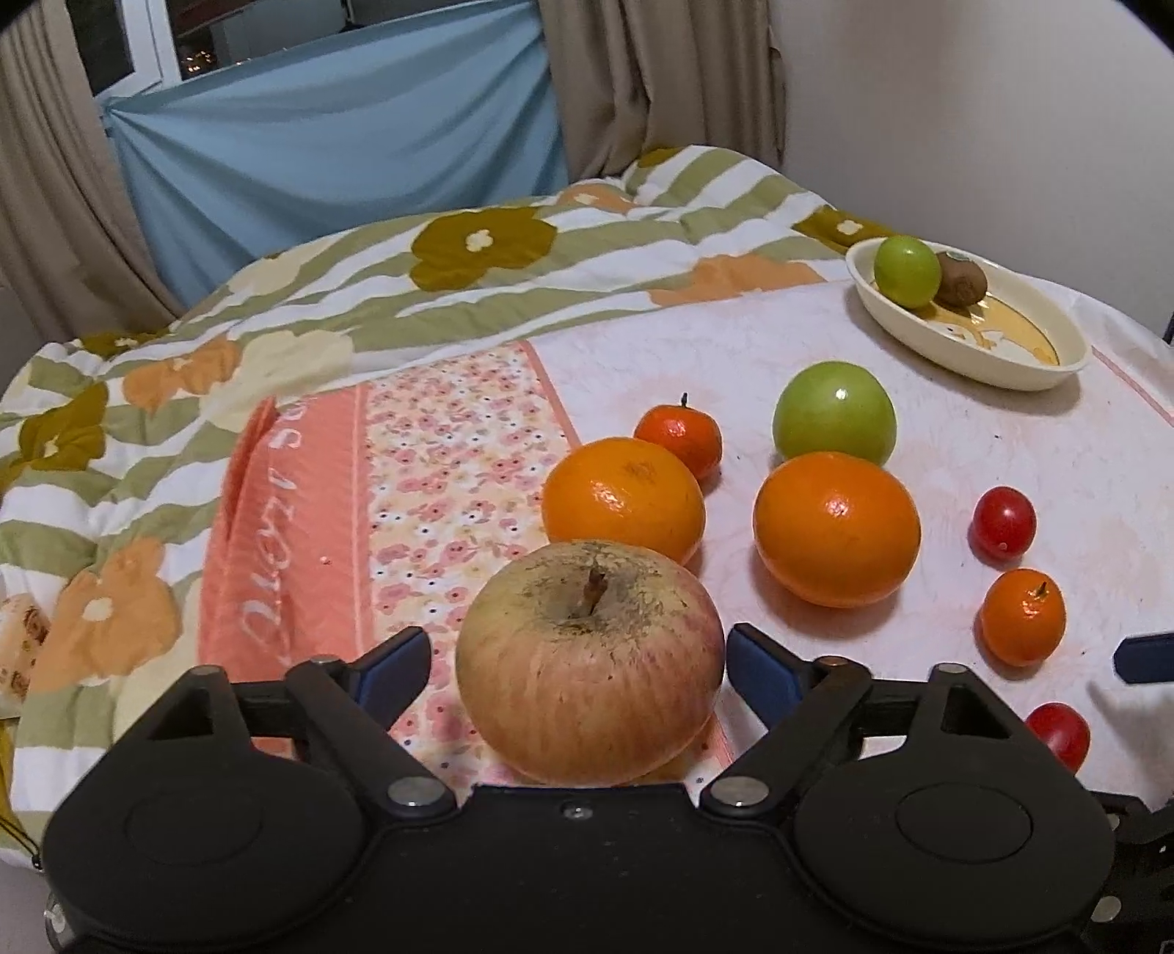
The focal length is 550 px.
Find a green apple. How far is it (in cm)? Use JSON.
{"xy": [833, 405], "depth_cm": 19.9}
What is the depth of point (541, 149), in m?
1.267
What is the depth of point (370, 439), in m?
0.287
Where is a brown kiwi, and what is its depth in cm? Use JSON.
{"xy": [963, 282], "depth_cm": 30.3}
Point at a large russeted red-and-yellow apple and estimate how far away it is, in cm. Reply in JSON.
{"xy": [593, 650], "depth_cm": 11.4}
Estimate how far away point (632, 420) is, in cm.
27.4
